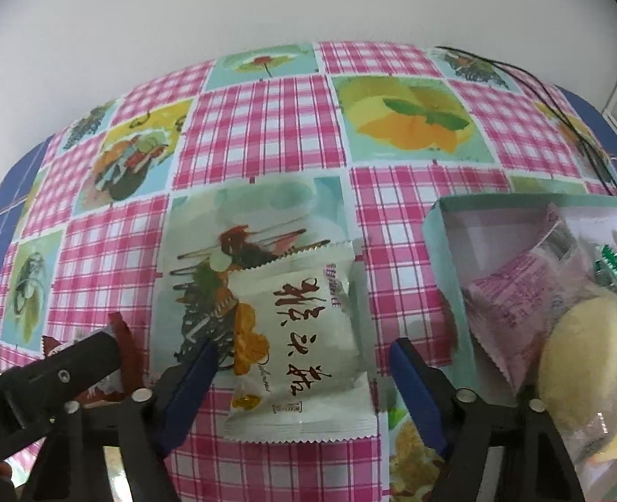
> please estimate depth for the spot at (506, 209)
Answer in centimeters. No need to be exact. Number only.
13
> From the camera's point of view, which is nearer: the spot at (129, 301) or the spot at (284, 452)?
spot at (284, 452)
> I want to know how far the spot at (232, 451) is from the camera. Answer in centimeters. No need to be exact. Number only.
10
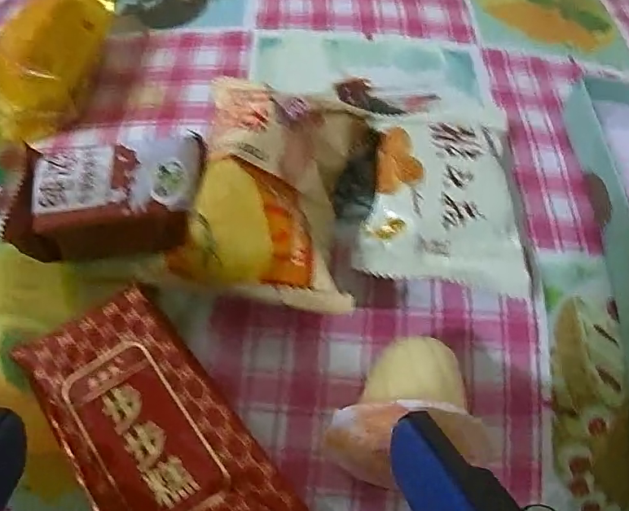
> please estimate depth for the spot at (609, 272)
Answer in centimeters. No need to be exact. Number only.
18
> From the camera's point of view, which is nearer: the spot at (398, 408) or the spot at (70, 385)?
spot at (398, 408)
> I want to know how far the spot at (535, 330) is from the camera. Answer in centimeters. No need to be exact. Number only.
17
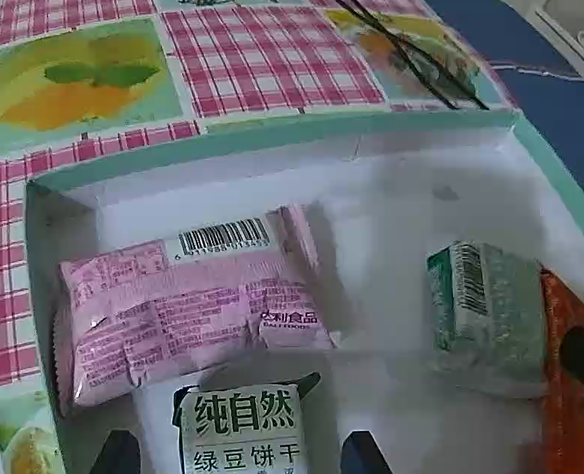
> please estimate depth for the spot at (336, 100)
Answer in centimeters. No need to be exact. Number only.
28
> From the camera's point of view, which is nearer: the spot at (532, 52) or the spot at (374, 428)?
spot at (374, 428)
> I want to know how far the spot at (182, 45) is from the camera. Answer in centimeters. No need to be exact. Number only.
28
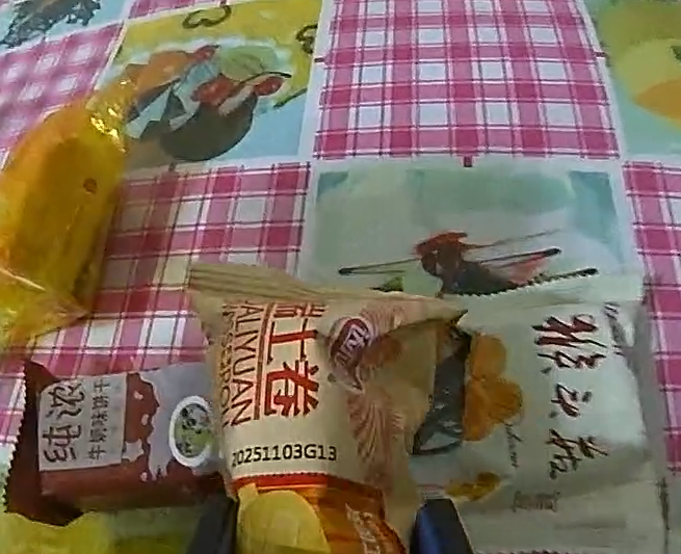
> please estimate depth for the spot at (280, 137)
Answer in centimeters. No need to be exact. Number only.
26
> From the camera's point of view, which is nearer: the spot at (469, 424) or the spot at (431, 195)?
spot at (469, 424)
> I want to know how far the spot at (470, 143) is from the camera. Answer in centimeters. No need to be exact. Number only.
24
